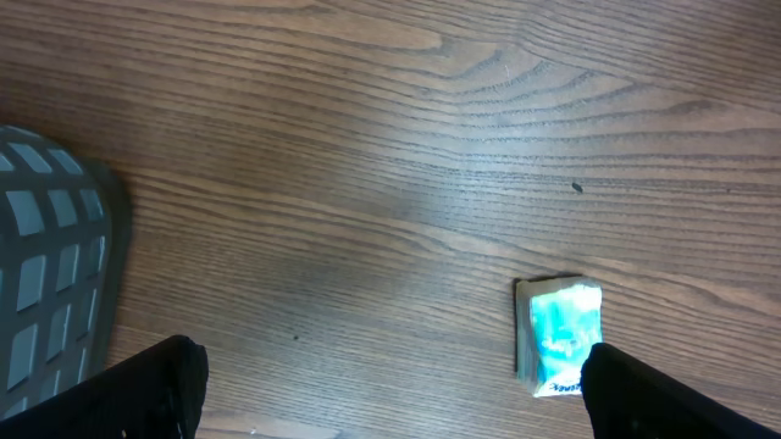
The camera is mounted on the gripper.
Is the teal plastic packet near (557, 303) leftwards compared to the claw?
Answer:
nope
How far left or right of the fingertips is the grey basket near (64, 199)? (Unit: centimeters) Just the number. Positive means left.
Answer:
15.4
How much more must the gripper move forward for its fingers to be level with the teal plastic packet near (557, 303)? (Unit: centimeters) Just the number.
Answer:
13.1
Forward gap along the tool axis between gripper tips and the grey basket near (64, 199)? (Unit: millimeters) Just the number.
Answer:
99
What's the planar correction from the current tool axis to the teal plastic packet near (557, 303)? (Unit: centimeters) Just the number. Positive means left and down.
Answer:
(-10.4, 8.4)
